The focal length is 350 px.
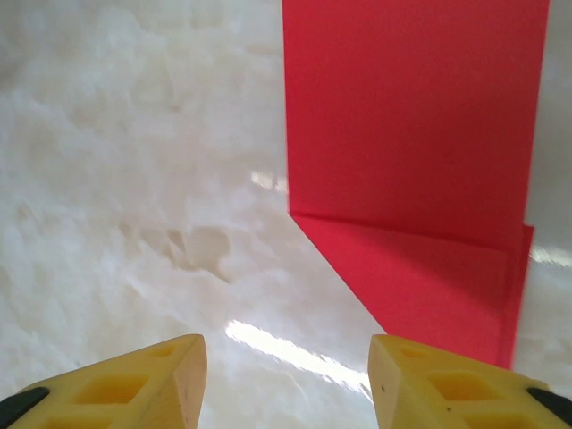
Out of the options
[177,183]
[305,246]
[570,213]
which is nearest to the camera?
[570,213]

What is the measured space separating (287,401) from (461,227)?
0.117 meters

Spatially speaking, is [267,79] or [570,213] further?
[267,79]

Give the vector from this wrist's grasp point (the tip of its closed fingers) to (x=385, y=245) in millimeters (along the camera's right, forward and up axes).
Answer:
(42, 58, 24)

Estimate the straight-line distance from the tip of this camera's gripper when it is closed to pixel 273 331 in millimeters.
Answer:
84

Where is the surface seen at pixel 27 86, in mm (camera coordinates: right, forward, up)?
(-171, 229, 87)

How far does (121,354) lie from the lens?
0.702ft

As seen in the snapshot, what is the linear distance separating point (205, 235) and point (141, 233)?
1.70 inches

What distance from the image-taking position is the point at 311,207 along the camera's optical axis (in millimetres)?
163

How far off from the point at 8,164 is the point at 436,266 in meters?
0.279

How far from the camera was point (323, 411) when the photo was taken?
16.7cm

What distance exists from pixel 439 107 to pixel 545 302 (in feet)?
0.279

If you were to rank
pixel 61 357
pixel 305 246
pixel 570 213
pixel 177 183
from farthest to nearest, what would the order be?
pixel 61 357
pixel 177 183
pixel 305 246
pixel 570 213

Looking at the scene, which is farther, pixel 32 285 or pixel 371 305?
pixel 32 285

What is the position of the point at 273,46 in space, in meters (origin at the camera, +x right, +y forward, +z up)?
(-0.006, 0.164, 0.081)

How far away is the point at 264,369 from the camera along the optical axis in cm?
17.7

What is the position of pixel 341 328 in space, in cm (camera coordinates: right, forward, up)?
(2.5, 16.1, -5.1)

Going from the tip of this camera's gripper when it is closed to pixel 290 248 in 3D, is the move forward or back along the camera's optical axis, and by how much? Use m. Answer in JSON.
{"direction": "forward", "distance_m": 0.075}

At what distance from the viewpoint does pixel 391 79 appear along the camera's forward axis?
14.6cm

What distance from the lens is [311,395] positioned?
6.64 inches

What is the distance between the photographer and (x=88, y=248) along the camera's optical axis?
0.218 metres

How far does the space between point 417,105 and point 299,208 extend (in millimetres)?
67

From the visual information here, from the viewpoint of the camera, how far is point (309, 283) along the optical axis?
0.166 m

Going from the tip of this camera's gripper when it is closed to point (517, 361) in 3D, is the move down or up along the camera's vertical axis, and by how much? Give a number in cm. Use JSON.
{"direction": "down", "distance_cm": 2.1}

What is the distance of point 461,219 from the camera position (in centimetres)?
14.0

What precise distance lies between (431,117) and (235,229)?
0.103 meters

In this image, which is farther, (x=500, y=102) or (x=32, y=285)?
(x=32, y=285)
